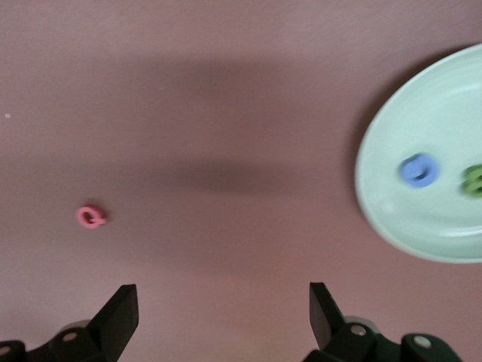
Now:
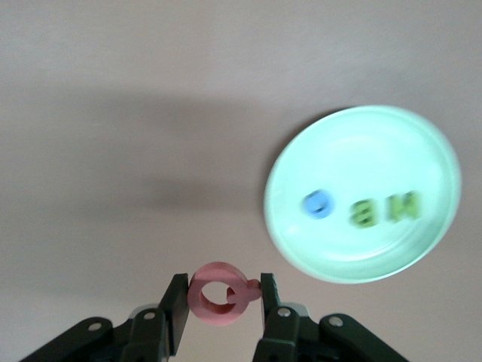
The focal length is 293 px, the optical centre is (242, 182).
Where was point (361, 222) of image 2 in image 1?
[474, 191]
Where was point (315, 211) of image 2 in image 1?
[415, 179]
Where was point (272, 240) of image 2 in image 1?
[359, 213]
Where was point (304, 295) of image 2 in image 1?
[395, 273]
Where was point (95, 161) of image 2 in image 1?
[162, 134]
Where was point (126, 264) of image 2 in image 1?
[199, 239]
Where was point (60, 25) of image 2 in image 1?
out of view
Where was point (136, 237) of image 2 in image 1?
[208, 213]
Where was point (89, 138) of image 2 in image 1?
[155, 108]
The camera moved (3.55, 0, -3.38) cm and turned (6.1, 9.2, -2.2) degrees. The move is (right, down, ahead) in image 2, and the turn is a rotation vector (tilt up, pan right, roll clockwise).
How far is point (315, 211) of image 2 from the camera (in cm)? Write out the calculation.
Match in image 1: (415, 179)
Lens distortion: small
Without the rotation = (415, 179) rotated by (-6.1, -9.2, 2.2) degrees = (357, 215)
Disparity in x = 357 - 315 = 42 px
Pixels from centre = 357 - 242 = 115 px
Depth = (focal length * move right - pixels from centre * move ahead) / disparity = (293 * 3.55 - 115 * (-3.38)) / 42 = (1040.15 - (-388.7)) / 42 = 1428.85 / 42 = 34.0 cm
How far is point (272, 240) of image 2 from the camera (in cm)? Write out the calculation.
Match in image 1: (359, 213)
Lens distortion: small
Without the rotation = (359, 213) rotated by (-6.1, -9.2, 2.2) degrees = (307, 246)
Disparity in x = 307 - 272 = 35 px
Pixels from centre = 307 - 242 = 65 px
Depth = (focal length * move right - pixels from centre * move ahead) / disparity = (293 * 3.55 - 65 * (-3.38)) / 35 = (1040.15 - (-219.7)) / 35 = 1259.85 / 35 = 36.0 cm
